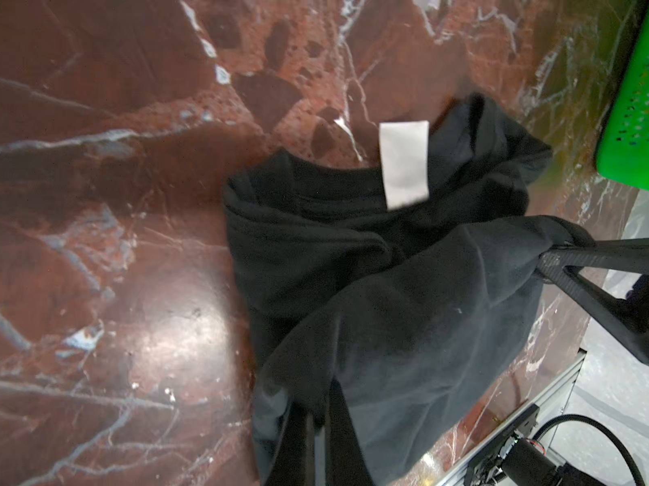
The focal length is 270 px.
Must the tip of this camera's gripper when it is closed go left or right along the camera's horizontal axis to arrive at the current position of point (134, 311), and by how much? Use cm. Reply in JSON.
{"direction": "left", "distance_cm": 8.6}

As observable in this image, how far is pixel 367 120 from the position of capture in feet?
0.508

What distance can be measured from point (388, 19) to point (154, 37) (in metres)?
0.113

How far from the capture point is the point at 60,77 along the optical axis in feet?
0.300

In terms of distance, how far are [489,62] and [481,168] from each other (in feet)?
0.224

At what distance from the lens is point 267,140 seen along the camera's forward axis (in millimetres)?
131

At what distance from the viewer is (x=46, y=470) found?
12.5 cm

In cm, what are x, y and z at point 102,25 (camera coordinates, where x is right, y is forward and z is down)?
(-7.5, 9.3, -6.9)

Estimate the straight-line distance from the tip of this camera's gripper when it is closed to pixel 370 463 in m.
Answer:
0.092

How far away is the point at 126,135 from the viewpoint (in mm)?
104

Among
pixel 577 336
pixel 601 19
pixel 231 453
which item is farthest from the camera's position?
pixel 577 336

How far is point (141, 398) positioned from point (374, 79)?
0.648ft

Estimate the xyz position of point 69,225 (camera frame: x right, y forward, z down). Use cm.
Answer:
(-9.7, 10.4, -0.6)

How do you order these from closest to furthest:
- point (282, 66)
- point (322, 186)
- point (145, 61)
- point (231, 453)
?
point (145, 61) < point (282, 66) < point (322, 186) < point (231, 453)

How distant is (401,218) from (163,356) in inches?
6.02

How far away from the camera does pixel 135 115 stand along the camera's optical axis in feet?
0.342

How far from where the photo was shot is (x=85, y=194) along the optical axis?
10.4 cm

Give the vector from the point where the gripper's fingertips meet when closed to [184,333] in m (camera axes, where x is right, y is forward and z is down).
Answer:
(-0.070, 0.044, -0.008)

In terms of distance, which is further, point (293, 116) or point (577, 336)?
point (577, 336)

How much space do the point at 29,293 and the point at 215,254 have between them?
67mm

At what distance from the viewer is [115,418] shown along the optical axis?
0.440 feet

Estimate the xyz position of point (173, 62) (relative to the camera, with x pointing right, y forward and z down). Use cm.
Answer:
(-5.8, 10.5, -6.5)

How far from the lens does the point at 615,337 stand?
0.172m

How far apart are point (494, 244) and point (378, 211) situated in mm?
69

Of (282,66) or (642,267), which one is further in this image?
(642,267)

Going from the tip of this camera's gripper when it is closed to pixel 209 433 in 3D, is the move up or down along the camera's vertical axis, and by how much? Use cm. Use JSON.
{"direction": "down", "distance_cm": 5.6}

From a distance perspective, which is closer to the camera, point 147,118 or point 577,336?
point 147,118
